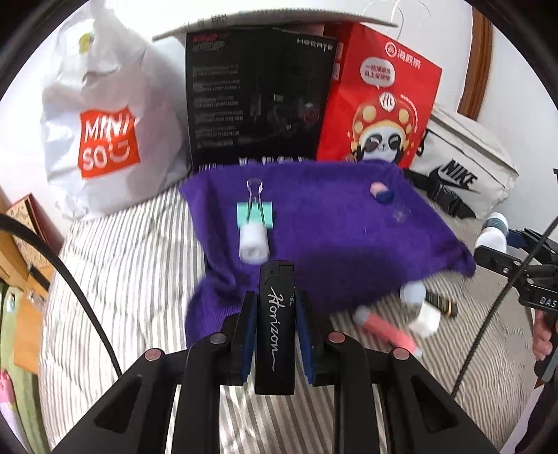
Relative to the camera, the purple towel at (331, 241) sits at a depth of 24.6 cm.
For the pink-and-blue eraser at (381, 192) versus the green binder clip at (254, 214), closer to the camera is the green binder clip.
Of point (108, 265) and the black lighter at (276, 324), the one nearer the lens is the black lighter at (276, 324).
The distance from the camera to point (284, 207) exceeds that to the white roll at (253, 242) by 7.6 cm.
